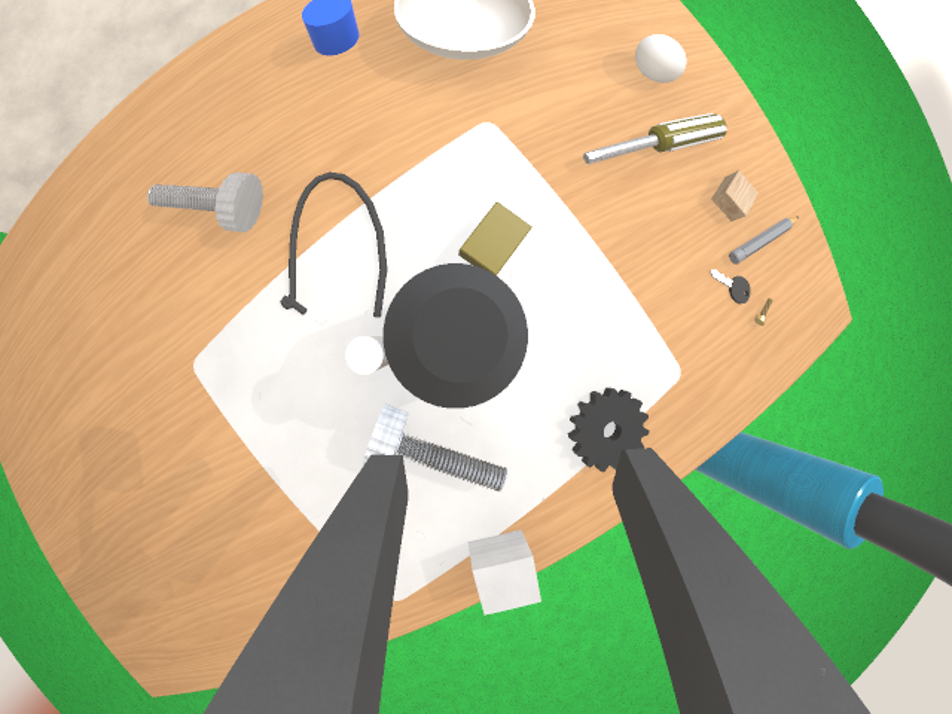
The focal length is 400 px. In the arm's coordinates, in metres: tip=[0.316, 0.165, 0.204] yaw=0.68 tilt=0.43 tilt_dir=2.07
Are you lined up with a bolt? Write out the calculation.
Bolt: at (429, 452)
Where the gripper would land: (466, 386)
Offset right in the picture ≈ -0.023 m
Offset up in the picture ≈ -0.035 m
Picture right, in the arm's axes = (cos(yaw), sin(yaw)) = (cos(0.68), sin(0.68)) = (0.778, 0.629)
Picture up, in the arm's axes = (-sin(yaw), cos(yaw)) = (-0.629, 0.778)
Move = offset right × picture right + offset up × picture up = -0.023 × (0.778, 0.629) + (-0.035) × (-0.629, 0.778) = (0.004, -0.042) m
Target = tip + move = (0.316, 0.165) + (0.004, -0.042) = (0.320, 0.123) m
Distance to move = √(0.004² + (-0.042)²) = 0.042 m
Lined up (within 0.02 m)? 0.042 ≥ 0.02, so no
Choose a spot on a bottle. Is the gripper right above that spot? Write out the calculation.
Bottle: at (455, 335)
Where the gripper would land: (466, 386)
Offset right in the picture ≈ -0.011 m
Offset up in the picture ≈ 0.031 m
Picture right, in the arm's axes = (cos(yaw), sin(yaw)) = (cos(0.68), sin(0.68)) = (0.778, 0.629)
Picture up, in the arm's axes = (-sin(yaw), cos(yaw)) = (-0.629, 0.778)
Move = offset right × picture right + offset up × picture up = -0.011 × (0.778, 0.629) + 0.031 × (-0.629, 0.778) = (-0.028, 0.017) m
Target = tip + move = (0.316, 0.165) + (-0.028, 0.017) = (0.288, 0.182) m
Distance to move = √((-0.028)² + 0.017²) = 0.033 m
Lined up (within 0.02 m)? 0.033 ≥ 0.02, so no
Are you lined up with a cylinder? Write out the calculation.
Cylinder: at (366, 354)
Where the gripper would land: (466, 386)
Offset right in the picture ≈ -0.051 m
Offset up in the picture ≈ 0.022 m
Picture right, in the arm's axes = (cos(yaw), sin(yaw)) = (cos(0.68), sin(0.68)) = (0.778, 0.629)
Picture up, in the arm's axes = (-sin(yaw), cos(yaw)) = (-0.629, 0.778)
Move = offset right × picture right + offset up × picture up = -0.051 × (0.778, 0.629) + 0.022 × (-0.629, 0.778) = (-0.054, -0.015) m
Target = tip + move = (0.316, 0.165) + (-0.054, -0.015) = (0.262, 0.150) m
Distance to move = √((-0.054)² + (-0.015)²) = 0.056 m
Lined up (within 0.02 m)? 0.056 ≥ 0.02, so no
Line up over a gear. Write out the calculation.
Gear: at (595, 421)
Where the gripper would land: (466, 386)
Offset right in the picture ≈ 0.081 m
Offset up in the picture ≈ -0.023 m
Picture right, in the arm's axes = (cos(yaw), sin(yaw)) = (cos(0.68), sin(0.68)) = (0.778, 0.629)
Picture up, in the arm's axes = (-sin(yaw), cos(yaw)) = (-0.629, 0.778)
Move = offset right × picture right + offset up × picture up = 0.081 × (0.778, 0.629) + (-0.023) × (-0.629, 0.778) = (0.077, 0.033) m
Target = tip + move = (0.316, 0.165) + (0.077, 0.033) = (0.393, 0.198) m
Distance to move = √(0.077² + 0.033²) = 0.084 m
Lined up before the move (within 0.02 m)? 0.084 ≥ 0.02, so no
